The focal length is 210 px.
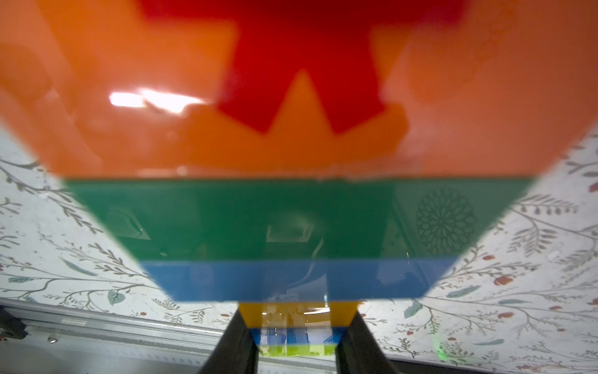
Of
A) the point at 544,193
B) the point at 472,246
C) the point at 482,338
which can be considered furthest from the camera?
the point at 482,338

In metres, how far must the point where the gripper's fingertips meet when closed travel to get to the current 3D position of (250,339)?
0.03

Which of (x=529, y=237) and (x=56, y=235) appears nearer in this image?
(x=529, y=237)

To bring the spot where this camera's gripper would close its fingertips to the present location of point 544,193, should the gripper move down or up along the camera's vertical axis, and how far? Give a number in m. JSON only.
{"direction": "up", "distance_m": 0.046}

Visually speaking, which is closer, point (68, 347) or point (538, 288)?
point (538, 288)

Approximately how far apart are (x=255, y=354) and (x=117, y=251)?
142 millimetres

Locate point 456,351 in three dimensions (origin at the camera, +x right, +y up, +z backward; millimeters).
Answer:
(175, -172, -229)

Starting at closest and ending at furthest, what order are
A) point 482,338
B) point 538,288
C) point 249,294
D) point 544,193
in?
1. point 249,294
2. point 544,193
3. point 538,288
4. point 482,338

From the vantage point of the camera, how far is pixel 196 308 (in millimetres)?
202

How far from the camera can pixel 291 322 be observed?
71mm

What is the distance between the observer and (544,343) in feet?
0.67

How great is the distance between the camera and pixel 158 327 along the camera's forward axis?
0.24 metres

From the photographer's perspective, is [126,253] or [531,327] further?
[531,327]

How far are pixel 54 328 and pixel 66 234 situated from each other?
0.21 metres

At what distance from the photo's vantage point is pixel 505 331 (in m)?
0.19

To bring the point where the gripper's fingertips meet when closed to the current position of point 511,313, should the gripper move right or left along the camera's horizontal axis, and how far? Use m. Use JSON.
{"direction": "right", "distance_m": 0.179}

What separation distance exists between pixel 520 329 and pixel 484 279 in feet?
0.33

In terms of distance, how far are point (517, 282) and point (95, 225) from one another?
29.4 cm

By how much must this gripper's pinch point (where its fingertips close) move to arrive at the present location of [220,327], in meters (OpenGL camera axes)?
(-0.083, -0.095, -0.131)

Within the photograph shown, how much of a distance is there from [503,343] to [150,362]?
44.8cm

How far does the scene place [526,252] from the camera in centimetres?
13.0

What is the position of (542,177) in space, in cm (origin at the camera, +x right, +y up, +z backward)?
(11.5, 0.3, -9.8)

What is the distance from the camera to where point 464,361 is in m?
0.24

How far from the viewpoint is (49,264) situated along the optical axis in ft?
0.56

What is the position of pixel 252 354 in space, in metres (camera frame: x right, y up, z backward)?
(-0.016, -0.056, -0.074)

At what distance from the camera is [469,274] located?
14.6cm

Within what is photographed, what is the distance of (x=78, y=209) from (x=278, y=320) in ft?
0.48
